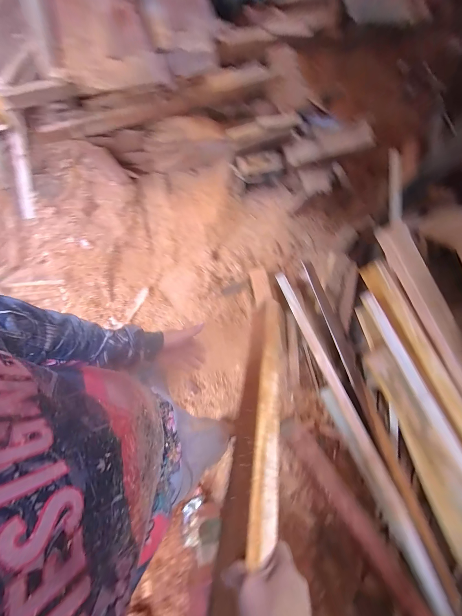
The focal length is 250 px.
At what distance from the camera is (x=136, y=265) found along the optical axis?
1399 mm

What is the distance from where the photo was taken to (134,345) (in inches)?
19.64

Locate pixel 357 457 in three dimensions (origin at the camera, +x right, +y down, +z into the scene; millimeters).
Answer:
(592, 696, 1156)

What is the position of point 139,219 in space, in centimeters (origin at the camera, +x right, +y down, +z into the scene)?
(-51.5, -50.3, 144.9)

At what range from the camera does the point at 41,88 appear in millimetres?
975

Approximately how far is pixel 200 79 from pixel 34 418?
1278mm

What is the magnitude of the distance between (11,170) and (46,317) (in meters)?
1.66

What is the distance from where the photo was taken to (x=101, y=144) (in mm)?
1119

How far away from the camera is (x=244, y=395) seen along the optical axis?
1225 mm

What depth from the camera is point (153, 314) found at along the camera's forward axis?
52.33 inches

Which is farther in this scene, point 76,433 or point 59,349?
point 59,349

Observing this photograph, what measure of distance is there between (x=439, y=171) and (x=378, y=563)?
5.769ft

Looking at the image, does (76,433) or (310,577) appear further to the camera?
(310,577)

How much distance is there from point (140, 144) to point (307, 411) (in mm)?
1462

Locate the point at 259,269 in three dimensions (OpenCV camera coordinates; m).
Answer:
(0.156, -0.204, 1.321)

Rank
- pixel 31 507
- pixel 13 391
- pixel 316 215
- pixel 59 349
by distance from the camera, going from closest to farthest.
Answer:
pixel 31 507
pixel 13 391
pixel 59 349
pixel 316 215

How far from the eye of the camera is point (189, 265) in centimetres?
139.2

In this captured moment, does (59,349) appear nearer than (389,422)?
Yes

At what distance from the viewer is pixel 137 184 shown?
1.41 meters

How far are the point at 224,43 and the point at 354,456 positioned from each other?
5.951 ft

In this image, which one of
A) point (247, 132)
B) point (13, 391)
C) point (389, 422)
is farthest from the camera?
point (389, 422)

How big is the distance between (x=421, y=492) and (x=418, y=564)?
0.32 meters

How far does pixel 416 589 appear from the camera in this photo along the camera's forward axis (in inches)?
42.27
